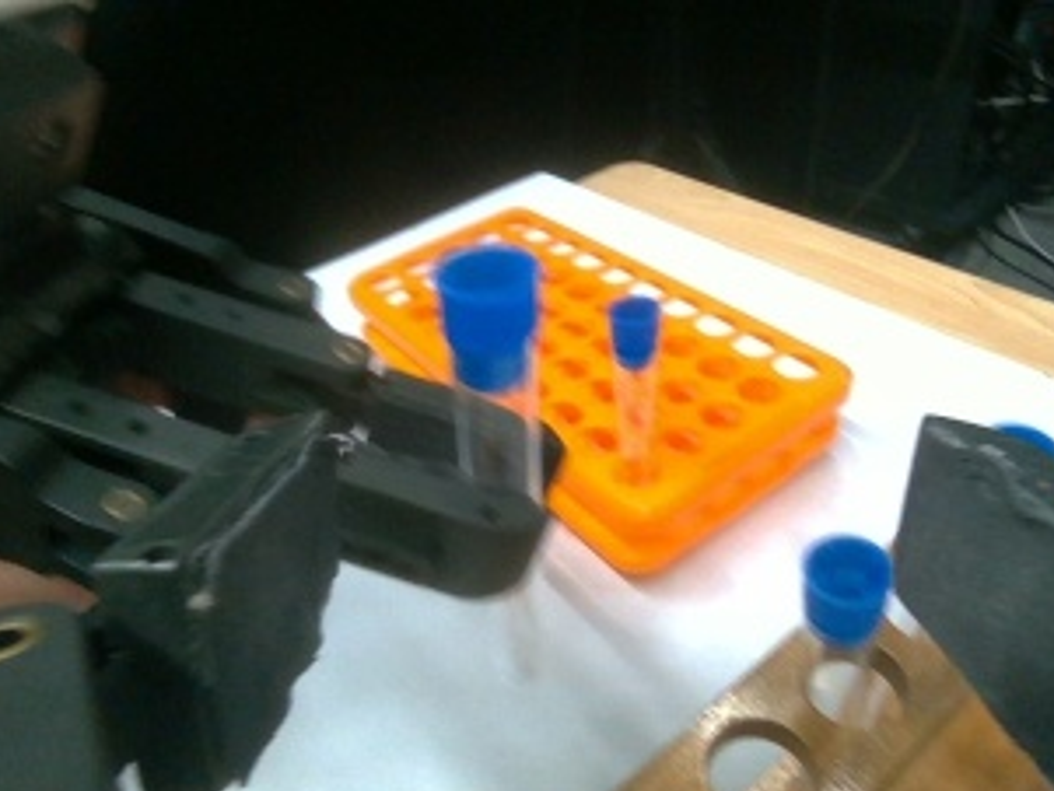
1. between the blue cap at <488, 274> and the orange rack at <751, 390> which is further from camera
orange rack
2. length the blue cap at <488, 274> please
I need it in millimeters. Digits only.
21
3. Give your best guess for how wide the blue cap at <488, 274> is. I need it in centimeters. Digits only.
1.3
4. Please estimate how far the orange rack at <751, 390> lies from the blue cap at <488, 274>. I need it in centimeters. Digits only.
22.6
